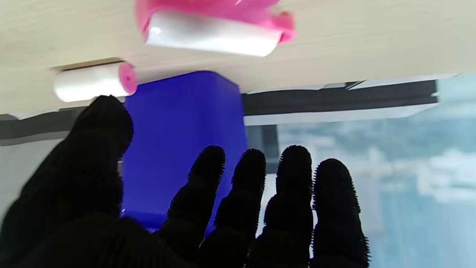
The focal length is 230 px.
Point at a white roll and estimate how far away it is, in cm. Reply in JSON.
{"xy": [85, 83], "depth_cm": 29.2}
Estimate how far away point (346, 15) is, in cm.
21.4
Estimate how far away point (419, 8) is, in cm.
20.6
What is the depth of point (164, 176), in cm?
36.4
